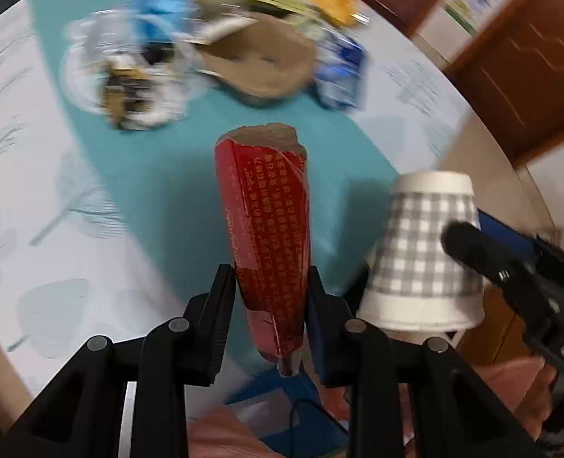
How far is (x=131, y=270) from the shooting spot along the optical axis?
202 millimetres

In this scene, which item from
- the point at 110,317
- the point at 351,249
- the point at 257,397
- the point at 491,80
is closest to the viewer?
the point at 110,317

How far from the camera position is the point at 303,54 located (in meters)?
0.241

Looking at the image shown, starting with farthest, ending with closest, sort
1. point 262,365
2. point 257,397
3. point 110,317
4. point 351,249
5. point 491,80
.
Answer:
1. point 491,80
2. point 257,397
3. point 351,249
4. point 262,365
5. point 110,317

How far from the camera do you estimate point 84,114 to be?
0.212m

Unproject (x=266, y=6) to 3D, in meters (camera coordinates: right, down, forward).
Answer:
(-0.015, -0.250, 0.239)

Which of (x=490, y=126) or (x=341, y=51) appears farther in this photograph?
(x=490, y=126)

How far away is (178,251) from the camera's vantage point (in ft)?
0.707

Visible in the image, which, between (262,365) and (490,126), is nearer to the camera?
(262,365)

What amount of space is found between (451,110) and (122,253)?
476 millimetres

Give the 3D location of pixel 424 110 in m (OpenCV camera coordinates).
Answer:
(0.205, -0.162, 0.330)

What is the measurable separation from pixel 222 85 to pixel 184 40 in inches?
2.80

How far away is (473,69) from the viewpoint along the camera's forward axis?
60.47 inches

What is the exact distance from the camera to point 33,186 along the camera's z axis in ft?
0.609

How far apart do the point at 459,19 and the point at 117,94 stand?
7.212ft

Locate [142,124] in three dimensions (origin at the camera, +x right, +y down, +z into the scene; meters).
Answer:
(-0.128, -0.093, 0.216)

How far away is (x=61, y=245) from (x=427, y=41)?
7.855ft

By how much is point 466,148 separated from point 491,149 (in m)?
0.377

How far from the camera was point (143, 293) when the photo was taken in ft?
0.660

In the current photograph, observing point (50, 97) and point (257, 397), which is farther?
point (257, 397)

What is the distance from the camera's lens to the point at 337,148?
27.5 centimetres

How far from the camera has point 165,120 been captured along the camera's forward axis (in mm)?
227

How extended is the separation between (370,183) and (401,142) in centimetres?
8.0
